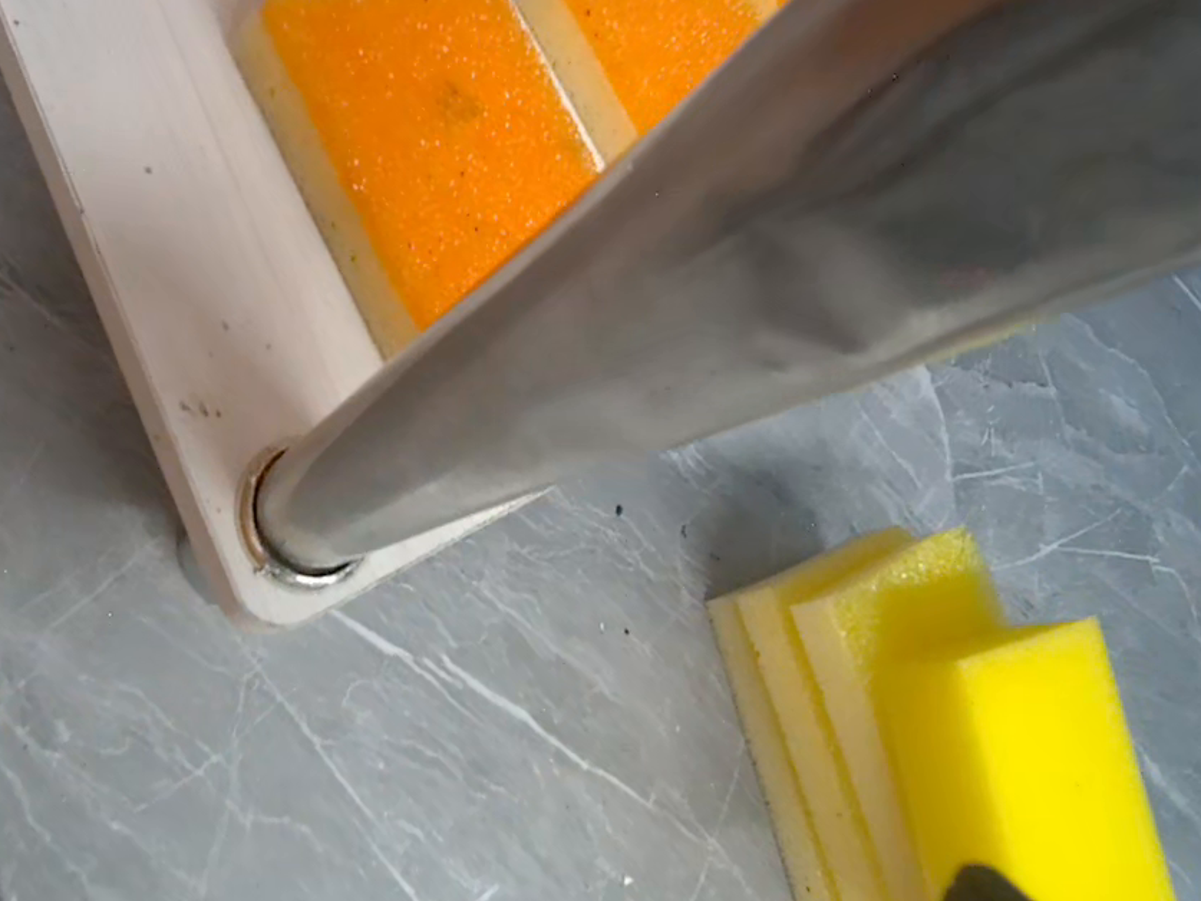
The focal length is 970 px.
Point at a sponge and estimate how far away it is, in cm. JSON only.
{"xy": [1002, 725], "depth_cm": 26.1}
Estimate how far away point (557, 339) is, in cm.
11.0
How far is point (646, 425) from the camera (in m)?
0.110
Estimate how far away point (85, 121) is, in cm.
20.9
